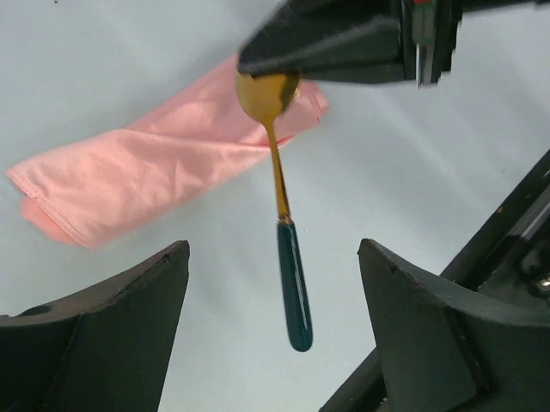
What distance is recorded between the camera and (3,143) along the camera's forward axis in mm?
282

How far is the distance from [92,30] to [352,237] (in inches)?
12.23

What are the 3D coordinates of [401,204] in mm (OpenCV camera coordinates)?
(128, -4, 348)

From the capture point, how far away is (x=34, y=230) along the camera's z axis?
0.926 feet

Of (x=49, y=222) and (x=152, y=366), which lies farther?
(x=49, y=222)

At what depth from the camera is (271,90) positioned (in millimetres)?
177

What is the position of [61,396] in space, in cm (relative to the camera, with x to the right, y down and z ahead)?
(-4.3, 3.7, 6.6)

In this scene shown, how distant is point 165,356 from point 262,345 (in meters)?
0.21

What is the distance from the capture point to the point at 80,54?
0.979 feet

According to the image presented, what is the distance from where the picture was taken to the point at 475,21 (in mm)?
381

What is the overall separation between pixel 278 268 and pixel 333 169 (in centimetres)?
11.2

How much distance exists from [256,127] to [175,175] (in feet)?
0.27

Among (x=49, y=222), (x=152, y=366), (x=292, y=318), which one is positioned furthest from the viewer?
(x=49, y=222)

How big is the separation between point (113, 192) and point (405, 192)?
0.28m

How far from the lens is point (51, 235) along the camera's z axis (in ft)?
0.84

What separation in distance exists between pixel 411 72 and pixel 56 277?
1.007 feet

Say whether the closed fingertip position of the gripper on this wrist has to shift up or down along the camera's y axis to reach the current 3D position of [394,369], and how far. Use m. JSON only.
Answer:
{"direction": "down", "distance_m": 0.035}

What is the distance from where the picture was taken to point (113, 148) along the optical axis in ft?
0.90

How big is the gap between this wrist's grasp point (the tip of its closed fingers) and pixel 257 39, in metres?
0.11

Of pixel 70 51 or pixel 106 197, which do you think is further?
pixel 70 51

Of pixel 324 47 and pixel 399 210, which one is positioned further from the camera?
pixel 399 210

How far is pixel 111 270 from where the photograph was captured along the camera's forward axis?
11.47 inches

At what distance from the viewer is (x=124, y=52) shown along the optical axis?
0.31 metres

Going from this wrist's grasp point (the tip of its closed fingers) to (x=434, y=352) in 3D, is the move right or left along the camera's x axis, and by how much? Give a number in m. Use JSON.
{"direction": "right", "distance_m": 0.040}

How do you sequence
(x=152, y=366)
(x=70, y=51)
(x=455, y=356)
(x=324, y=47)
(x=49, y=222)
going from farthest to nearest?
1. (x=70, y=51)
2. (x=49, y=222)
3. (x=324, y=47)
4. (x=152, y=366)
5. (x=455, y=356)

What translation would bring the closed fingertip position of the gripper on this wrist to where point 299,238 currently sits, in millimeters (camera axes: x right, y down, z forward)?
(23, 11, 175)

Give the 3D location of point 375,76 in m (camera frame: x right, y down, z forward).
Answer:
(0.049, -0.067, 0.169)
